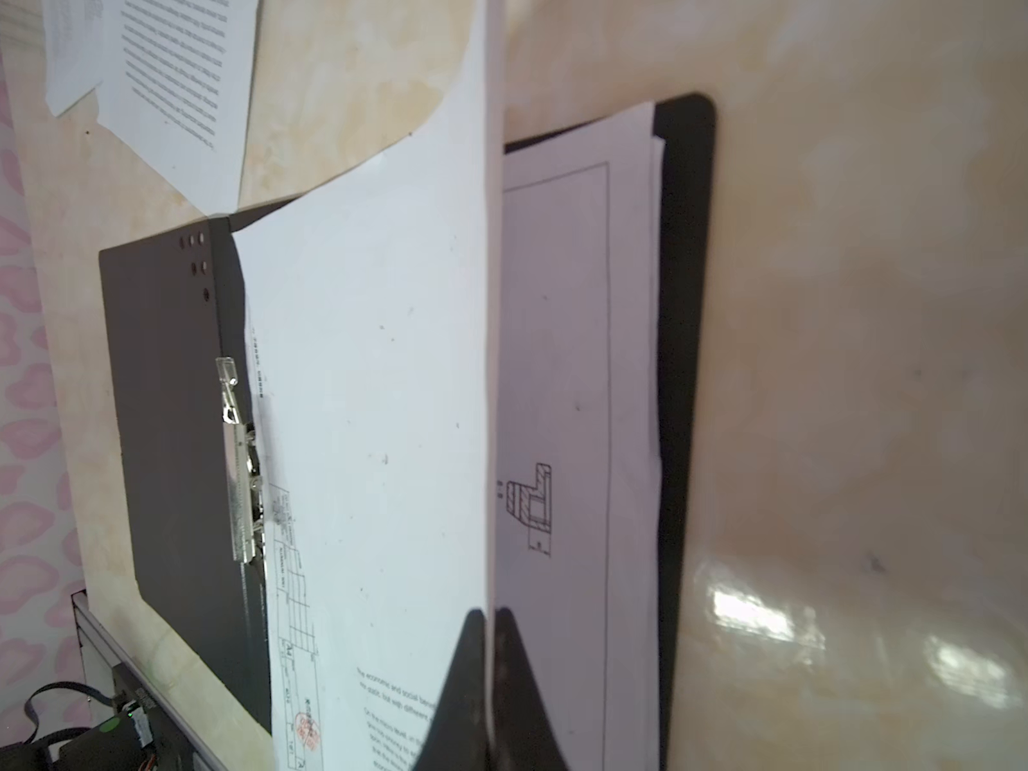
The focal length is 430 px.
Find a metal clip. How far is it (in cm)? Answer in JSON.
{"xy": [239, 467], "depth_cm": 23.3}
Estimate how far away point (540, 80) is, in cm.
12.4
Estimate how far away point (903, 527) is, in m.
0.09
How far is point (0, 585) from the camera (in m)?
0.58
